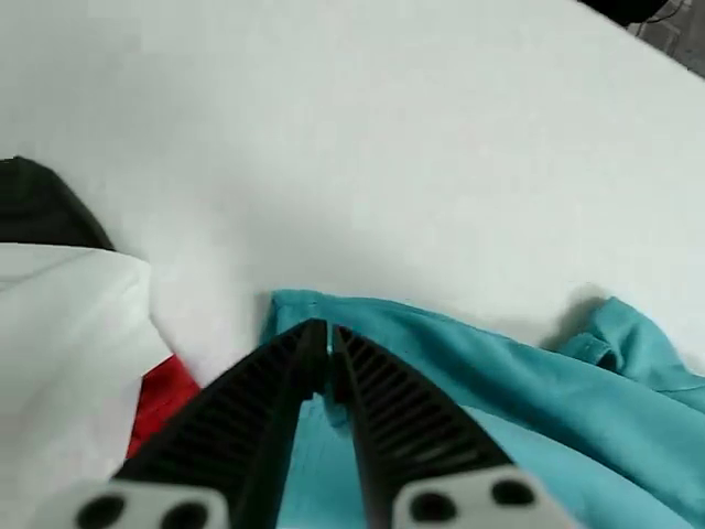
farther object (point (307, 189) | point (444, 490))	Point (307, 189)
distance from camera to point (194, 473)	0.081 meters
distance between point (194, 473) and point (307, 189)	0.196 meters
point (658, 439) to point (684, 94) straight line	0.209 meters
